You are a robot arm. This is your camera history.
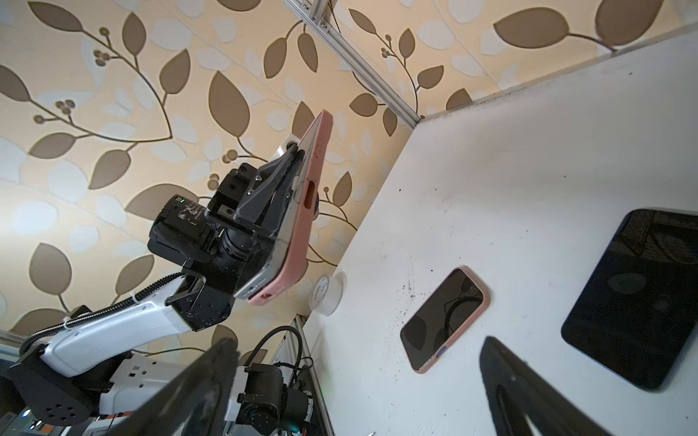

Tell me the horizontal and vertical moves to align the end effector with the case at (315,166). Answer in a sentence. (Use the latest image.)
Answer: The horizontal and vertical correction to target the case at (315,166) is 2.7cm left and 3.7cm up.
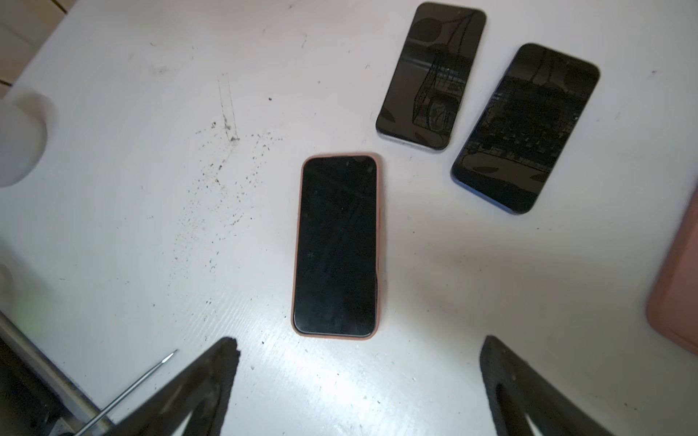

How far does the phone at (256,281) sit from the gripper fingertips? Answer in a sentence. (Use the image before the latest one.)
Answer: The gap from the gripper tips to the phone at (256,281) is around 7.5cm.
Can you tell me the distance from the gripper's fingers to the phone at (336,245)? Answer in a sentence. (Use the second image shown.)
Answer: The gap between the jaw tips and the phone at (336,245) is about 12.4cm.
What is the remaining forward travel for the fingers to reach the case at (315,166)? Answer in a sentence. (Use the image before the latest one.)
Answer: Moving straight along its axis, the tool tip reaches the level of the case at (315,166) after 10.6cm.
